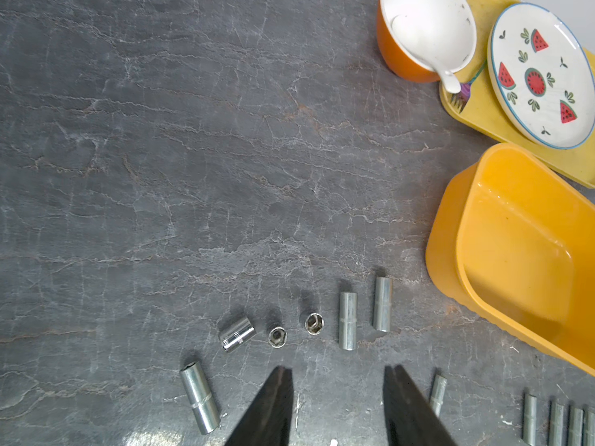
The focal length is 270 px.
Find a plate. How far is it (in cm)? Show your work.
Pixel: (543, 83)
Opposite edges: (507, 8), (576, 146)
Apparent size = √((576 - 507)² + (146 - 8)²) = 154 px
Actual size ≈ 20.6 cm
Distance from the camera = focal length · actual size / apparent size = 270 · 20.6 / 154 = 36.1 cm
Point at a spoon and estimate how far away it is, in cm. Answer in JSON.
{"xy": [405, 29], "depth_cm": 32.1}
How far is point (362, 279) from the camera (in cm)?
27.4
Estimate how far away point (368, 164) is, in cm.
29.6
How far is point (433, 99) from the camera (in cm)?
33.9
